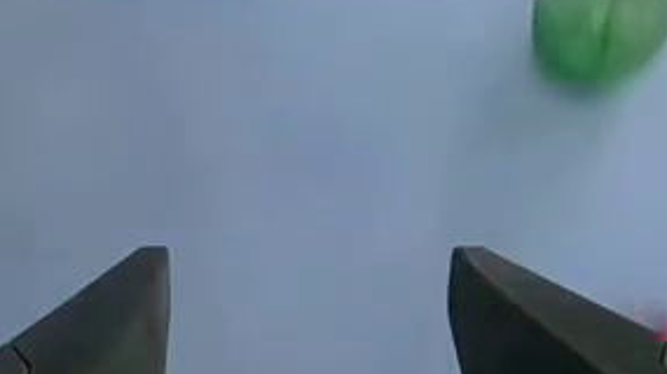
The photo places the point at (511, 316) at a depth of 9.1 centimeters.
Measured from the camera, the point at (363, 134) is 46.3 centimeters away.
The range from the camera to the point at (621, 265) is 42.6 centimeters.
Measured from the camera, the point at (663, 241) is 43.1 centimeters away.
In camera coordinates, the point at (150, 202) has a depth of 45.1 centimeters.
The real-world distance between the point at (511, 316) and the point at (150, 202) is approximately 38.3 centimeters.
From the viewpoint of this photo, the point at (153, 38) is 49.8 centimeters away.
